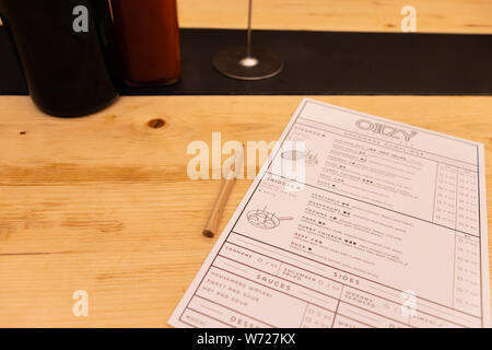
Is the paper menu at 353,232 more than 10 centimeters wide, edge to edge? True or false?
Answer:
True.
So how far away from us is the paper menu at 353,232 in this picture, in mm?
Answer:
506 millimeters.
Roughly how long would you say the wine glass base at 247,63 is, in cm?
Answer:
7.0 centimeters.
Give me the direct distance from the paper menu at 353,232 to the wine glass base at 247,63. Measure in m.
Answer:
0.246 meters.
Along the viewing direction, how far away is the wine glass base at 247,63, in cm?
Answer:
68.2 centimeters.
